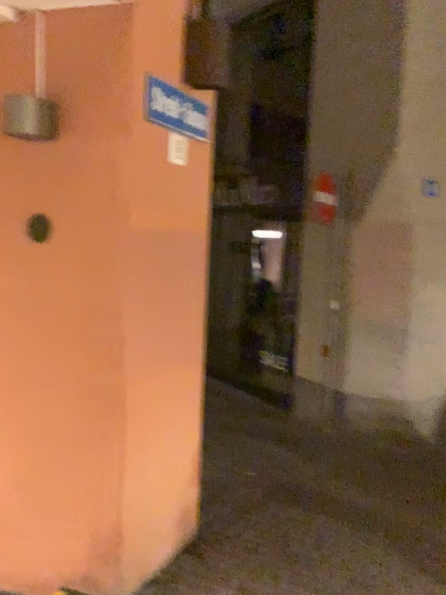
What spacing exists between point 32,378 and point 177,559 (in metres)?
1.32

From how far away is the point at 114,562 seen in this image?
122 inches

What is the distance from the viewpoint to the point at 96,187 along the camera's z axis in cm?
296

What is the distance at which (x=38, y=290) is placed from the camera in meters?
3.12

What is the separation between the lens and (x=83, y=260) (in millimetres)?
3016

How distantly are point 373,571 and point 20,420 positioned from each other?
2.13m

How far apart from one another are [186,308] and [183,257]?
0.99 feet

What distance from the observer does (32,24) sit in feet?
9.88

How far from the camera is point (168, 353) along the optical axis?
331cm

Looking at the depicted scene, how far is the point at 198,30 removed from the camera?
3203 millimetres

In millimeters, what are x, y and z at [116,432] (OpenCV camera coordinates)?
(-492, 627, 3009)

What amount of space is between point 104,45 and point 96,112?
296mm

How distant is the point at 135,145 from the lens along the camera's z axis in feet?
9.53

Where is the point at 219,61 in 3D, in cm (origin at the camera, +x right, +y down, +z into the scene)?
(-2, -125, 341)

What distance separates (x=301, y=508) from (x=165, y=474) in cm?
149

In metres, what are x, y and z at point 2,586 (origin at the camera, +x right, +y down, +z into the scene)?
(-1.12, 1.47, 3.29)

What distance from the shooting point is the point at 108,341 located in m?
2.98
